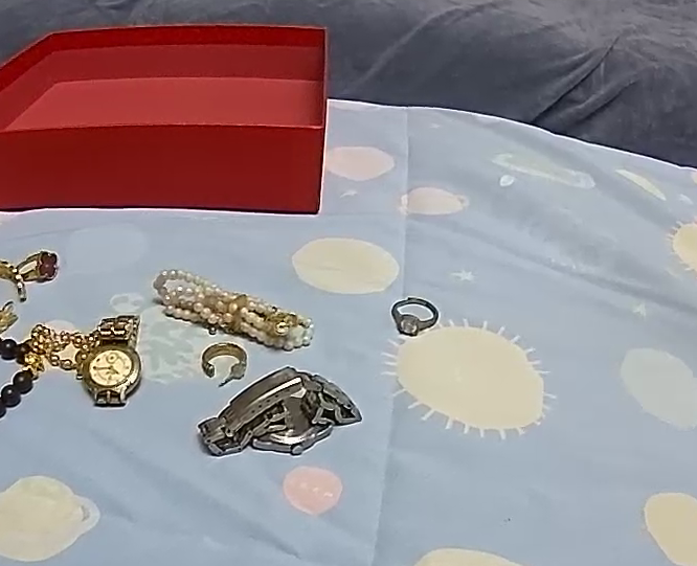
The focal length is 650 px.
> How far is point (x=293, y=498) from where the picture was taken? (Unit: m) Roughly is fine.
Looks like 0.20 meters.
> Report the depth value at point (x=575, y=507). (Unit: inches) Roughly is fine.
I'd say 8 inches.
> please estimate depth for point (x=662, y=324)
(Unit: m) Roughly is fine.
Around 0.30 meters.
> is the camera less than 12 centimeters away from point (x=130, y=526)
nope
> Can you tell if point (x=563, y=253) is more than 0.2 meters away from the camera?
yep
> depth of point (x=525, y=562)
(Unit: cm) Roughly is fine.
Its depth is about 19 centimeters.
